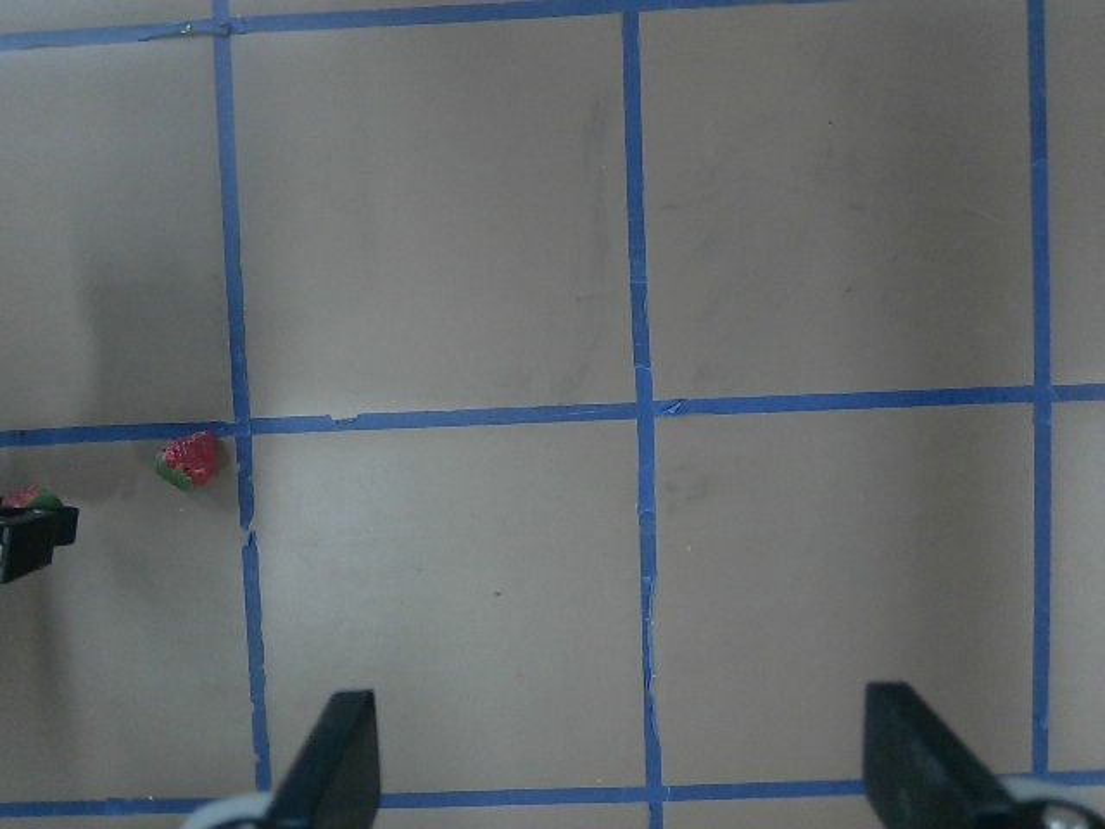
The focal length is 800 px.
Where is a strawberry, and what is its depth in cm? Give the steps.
Pixel: (190, 458)
Edges: (182, 439), (196, 485)
Size in the image = √((196 - 182)² + (485 - 439)²) = 48 px
True size ≈ 2.8 cm
Distance = focal length · true size / size in the image = 800 · 2.8 / 48 = 46.7 cm
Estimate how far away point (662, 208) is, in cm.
47.3
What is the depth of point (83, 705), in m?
0.497
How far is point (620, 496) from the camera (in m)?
0.484
